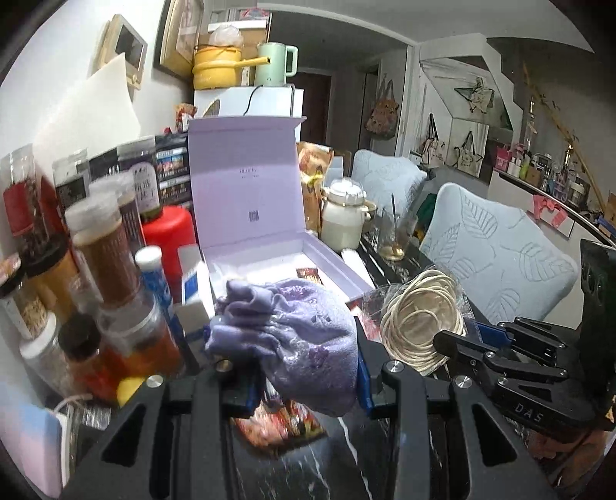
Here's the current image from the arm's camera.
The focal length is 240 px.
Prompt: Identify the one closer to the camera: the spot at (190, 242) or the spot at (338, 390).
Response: The spot at (338, 390), by the look of it.

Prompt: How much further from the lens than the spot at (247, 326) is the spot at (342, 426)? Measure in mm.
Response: Approximately 135 mm.

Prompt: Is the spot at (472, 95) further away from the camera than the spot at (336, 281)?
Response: Yep

